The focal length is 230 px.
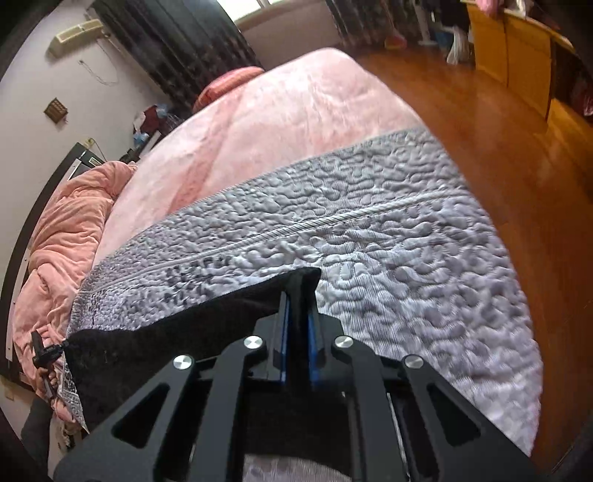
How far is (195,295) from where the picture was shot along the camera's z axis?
0.366 m

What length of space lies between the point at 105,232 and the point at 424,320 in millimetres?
1331

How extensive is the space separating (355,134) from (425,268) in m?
0.291

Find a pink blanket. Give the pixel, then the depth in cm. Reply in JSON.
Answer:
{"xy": [282, 115], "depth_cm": 56.4}

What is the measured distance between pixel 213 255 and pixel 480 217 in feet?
1.412

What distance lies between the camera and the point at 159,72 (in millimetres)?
1862

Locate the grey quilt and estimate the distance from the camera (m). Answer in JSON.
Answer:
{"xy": [408, 267], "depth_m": 0.246}

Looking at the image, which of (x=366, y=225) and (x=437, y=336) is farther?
(x=366, y=225)

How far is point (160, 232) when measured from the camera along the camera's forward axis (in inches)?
21.01

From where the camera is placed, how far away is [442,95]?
3.408 feet

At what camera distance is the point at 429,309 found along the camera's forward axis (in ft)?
0.696

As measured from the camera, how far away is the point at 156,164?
36.41 inches

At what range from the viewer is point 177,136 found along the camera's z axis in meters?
1.006

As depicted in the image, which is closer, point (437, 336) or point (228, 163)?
point (437, 336)

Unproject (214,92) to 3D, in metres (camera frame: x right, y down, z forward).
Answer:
(-0.577, -1.057, 1.251)

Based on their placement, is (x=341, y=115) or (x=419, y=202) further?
(x=341, y=115)

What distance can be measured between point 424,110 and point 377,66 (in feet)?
3.129

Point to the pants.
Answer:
(178, 334)

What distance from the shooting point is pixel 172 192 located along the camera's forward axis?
2.077ft

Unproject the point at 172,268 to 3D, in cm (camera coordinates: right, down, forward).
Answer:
(-26.5, 5.1, 43.2)
